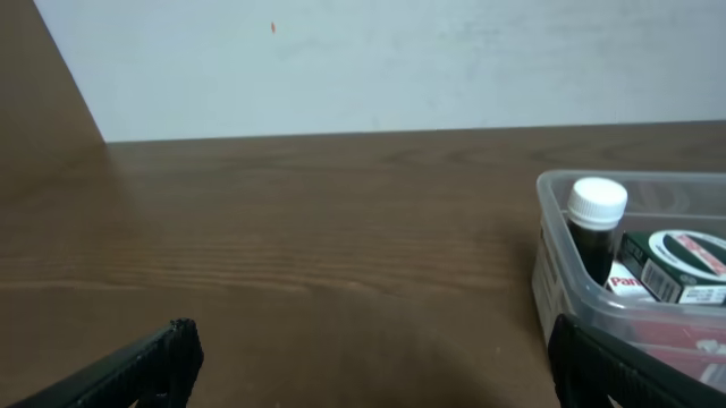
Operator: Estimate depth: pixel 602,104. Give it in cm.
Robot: 55.0
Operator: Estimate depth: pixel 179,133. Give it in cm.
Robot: 63.1
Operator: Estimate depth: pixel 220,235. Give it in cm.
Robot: 39.9
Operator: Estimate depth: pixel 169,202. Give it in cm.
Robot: 46.4
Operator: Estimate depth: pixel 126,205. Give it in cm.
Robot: 46.3
